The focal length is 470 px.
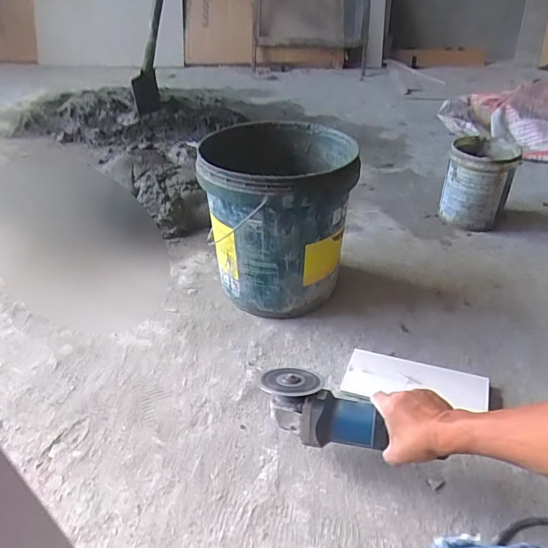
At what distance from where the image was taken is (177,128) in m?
1.69

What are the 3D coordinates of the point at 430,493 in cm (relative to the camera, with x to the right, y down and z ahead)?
(22.6, 31.8, 68.3)

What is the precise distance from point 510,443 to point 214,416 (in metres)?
0.46

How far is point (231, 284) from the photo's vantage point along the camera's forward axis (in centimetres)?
96.1

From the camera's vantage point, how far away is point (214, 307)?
996mm

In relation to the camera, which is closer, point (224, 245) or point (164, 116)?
point (224, 245)

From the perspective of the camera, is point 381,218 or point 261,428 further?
point 381,218

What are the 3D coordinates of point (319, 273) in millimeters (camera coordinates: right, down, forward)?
(89, -1, 926)

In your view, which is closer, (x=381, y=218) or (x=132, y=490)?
(x=132, y=490)

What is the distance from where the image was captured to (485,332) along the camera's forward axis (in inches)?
36.74

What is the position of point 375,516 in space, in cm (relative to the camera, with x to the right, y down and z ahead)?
(14.1, 33.8, 65.9)

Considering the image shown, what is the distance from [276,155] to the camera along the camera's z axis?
1006 mm

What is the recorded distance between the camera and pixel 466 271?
3.549ft

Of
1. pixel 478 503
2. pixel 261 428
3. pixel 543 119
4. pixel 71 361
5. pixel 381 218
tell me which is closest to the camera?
pixel 478 503

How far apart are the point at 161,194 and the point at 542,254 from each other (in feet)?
3.11

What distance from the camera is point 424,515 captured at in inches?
25.83

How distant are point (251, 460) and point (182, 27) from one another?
2513 mm

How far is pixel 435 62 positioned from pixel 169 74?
129.6 cm

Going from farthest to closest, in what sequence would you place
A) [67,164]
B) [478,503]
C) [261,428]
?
[67,164] → [261,428] → [478,503]

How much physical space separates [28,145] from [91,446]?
1317mm

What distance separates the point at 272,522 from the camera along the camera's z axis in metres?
0.65

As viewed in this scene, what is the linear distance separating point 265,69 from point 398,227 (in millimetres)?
1506

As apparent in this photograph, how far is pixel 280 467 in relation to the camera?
71.6 centimetres
